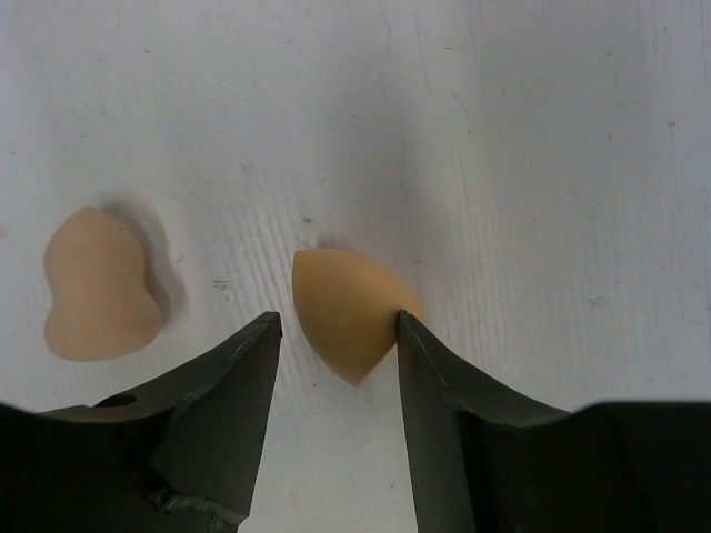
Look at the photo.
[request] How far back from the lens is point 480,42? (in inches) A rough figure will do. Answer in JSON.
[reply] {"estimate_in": 6}
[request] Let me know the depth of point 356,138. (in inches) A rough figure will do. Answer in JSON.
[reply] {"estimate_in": 6}
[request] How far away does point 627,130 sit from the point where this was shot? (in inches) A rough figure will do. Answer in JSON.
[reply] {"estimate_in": 6}
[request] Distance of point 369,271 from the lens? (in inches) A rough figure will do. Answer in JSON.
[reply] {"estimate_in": 6}
